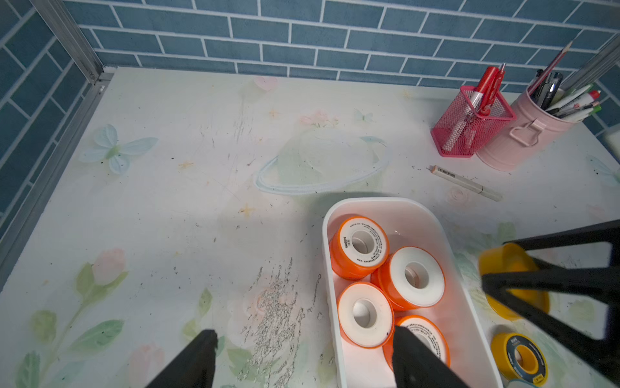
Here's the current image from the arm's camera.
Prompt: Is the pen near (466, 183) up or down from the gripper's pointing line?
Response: Shift down.

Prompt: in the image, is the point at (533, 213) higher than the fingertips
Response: Yes.

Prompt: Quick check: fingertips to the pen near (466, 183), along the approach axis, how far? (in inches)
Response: Roughly 12.6 in ahead of the tips.

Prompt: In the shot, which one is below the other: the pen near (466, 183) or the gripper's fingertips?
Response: The gripper's fingertips appear below the pen near (466, 183) in the shot.

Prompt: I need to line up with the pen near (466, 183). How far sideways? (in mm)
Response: That's 308 mm to the right.

